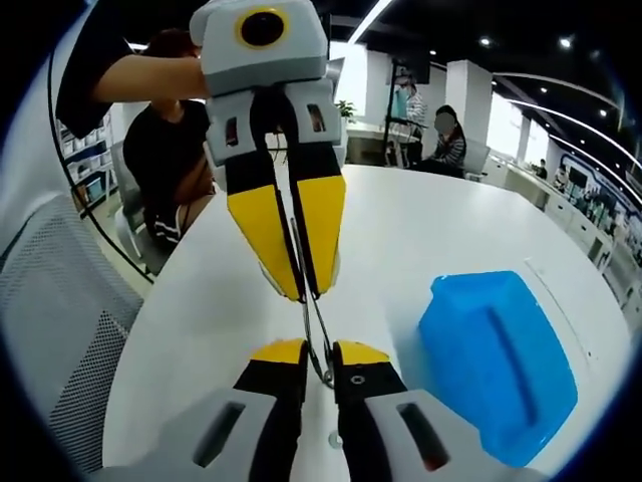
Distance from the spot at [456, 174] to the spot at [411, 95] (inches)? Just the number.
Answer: 32.0
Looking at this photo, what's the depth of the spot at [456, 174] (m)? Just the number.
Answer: 1.572
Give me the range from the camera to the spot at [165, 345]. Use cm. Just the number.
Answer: 13.1
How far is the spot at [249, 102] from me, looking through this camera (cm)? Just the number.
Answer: 9.9
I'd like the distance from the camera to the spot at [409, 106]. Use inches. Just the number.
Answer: 55.1
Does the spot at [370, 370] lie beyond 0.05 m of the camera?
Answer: Yes.
